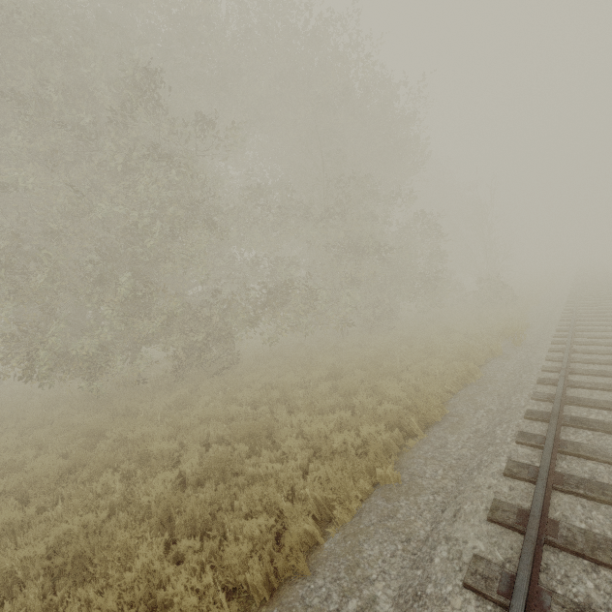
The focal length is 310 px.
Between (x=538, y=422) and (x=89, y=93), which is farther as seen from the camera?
(x=89, y=93)

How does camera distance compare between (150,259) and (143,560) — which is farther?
(150,259)

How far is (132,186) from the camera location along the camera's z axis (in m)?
10.4

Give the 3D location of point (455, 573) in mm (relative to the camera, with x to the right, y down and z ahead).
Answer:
(1548, 2772, 3219)

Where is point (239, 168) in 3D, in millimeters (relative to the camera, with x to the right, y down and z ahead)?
(-4197, -8652, 19533)

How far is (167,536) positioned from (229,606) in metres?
1.43

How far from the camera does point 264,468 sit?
20.1 feet

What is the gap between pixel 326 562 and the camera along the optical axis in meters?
3.73

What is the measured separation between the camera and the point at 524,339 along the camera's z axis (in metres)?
11.0

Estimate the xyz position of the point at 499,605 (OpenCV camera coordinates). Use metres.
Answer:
(1.78, 2.76, 2.86)

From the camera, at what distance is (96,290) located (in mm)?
12119

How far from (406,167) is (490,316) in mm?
10170

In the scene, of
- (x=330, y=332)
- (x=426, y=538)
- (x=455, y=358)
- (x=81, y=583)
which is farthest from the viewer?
(x=330, y=332)

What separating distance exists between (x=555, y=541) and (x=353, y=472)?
9.44ft

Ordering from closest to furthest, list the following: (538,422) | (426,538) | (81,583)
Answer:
(426,538) < (81,583) < (538,422)

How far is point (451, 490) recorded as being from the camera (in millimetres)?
4588

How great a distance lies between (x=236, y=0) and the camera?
13.0 m

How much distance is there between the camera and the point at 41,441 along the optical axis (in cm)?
834

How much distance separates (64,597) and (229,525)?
220cm

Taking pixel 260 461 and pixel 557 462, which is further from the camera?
pixel 260 461

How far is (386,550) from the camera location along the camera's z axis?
12.3 ft
